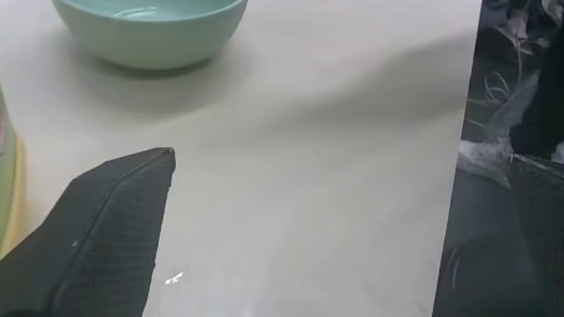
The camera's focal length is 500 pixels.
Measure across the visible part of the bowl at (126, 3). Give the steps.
True size ≈ 10.8 cm
Edges: (54, 3), (246, 3)
Apparent size = 246 − 54 = 192 px
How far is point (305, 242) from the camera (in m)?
0.23
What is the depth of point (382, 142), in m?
0.29
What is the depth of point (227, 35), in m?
0.32
